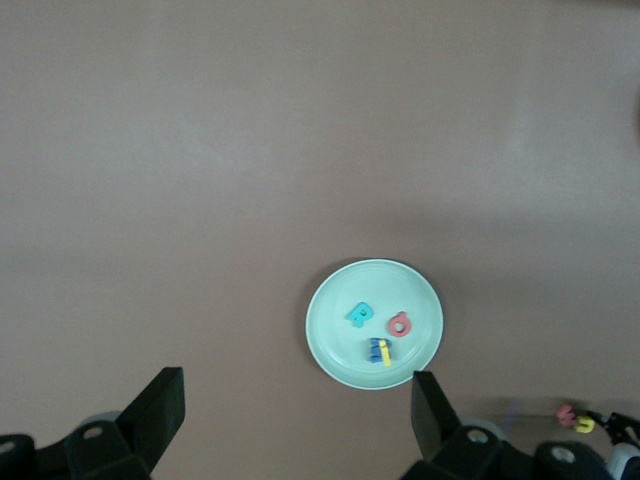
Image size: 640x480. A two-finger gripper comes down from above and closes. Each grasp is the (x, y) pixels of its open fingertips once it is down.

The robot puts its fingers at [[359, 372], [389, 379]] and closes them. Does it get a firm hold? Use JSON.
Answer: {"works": false, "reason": "misses"}

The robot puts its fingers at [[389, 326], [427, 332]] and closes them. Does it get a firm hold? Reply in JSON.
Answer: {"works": false, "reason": "misses"}

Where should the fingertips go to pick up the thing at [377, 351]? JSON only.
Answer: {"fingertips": [[374, 370], [383, 329]]}

